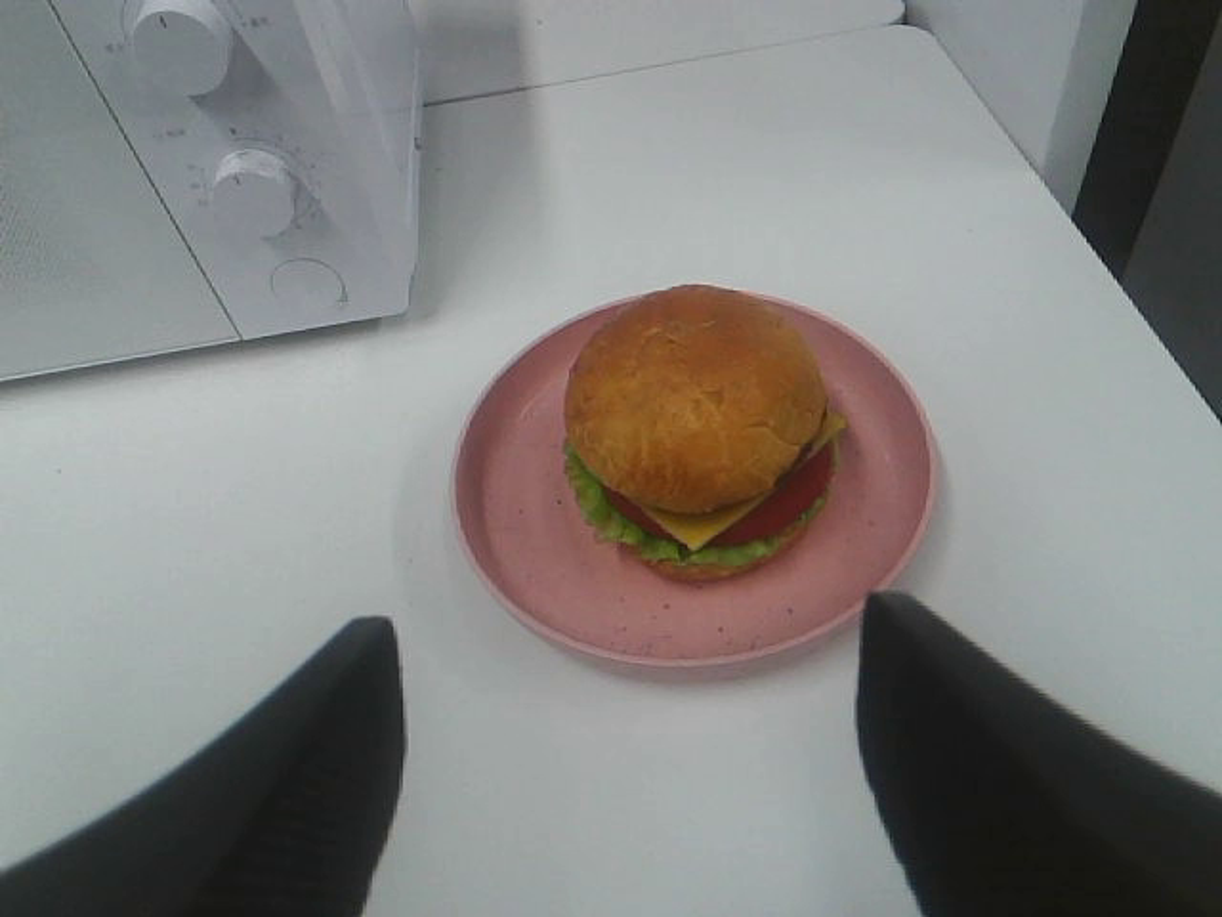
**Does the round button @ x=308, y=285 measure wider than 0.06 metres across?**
no

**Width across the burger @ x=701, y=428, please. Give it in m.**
0.112

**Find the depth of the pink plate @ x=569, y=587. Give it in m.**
0.400

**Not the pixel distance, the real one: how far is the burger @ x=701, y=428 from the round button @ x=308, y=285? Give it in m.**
0.255

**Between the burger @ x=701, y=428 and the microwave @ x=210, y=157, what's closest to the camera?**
burger

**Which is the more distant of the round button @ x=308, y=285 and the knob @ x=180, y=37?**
round button

